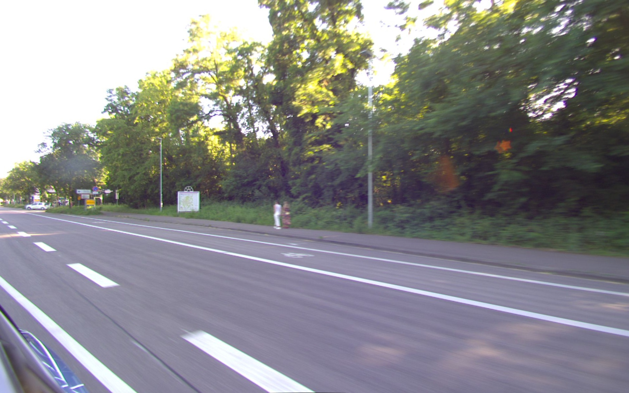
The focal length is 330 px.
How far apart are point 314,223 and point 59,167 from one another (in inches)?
1578

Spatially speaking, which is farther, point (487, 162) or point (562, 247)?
point (487, 162)

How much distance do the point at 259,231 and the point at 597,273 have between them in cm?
1388

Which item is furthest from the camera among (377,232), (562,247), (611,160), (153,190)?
(153,190)

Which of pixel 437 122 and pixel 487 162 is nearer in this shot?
pixel 437 122

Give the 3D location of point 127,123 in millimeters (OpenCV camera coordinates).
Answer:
(-25260, -9596, 45243)

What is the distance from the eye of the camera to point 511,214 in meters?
13.1

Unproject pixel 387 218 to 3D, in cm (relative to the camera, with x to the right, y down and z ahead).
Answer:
(390, 115, 1641)

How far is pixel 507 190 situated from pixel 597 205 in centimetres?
274

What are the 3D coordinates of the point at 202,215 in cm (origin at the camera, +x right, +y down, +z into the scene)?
(-953, 175, 2908)

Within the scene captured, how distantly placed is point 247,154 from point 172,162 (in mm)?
15569

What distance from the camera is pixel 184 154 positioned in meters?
40.4

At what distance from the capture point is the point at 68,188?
44.5 m

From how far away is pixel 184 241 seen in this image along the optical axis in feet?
43.1

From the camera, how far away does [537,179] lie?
492 inches

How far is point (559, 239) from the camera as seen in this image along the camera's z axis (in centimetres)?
1073

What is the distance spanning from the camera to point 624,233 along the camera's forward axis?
9.64 meters

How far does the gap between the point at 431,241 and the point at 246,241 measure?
24.4 ft

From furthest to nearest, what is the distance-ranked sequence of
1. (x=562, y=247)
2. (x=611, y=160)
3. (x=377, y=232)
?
(x=377, y=232) → (x=611, y=160) → (x=562, y=247)

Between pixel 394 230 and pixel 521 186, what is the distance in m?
5.31

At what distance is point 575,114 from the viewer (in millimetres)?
18893

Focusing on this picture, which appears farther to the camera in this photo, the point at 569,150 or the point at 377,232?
the point at 377,232

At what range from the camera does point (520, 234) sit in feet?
37.9
